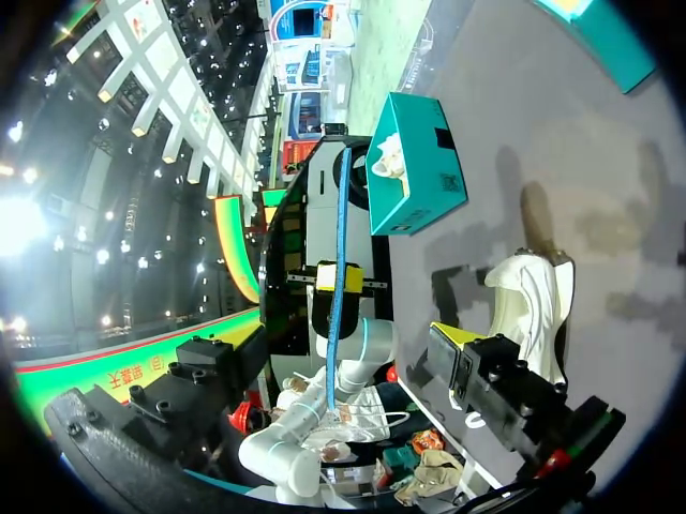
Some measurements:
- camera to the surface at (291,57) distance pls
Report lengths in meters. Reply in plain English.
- The surface at (291,57) appears at a camera distance of 5.208 meters.
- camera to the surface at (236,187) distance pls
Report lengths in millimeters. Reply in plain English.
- In this image, the depth of the surface at (236,187) is roughly 7113 millimeters.
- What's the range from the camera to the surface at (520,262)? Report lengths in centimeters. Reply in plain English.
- The camera is separated from the surface at (520,262) by 20.8 centimeters.
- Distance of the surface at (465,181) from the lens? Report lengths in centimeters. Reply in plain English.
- The surface at (465,181) is at a depth of 43.1 centimeters.
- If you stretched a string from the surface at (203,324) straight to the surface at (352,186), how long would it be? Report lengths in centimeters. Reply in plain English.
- The distance separating the surface at (203,324) and the surface at (352,186) is roughly 609.5 centimeters.
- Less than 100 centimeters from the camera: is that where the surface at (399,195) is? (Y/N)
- Y
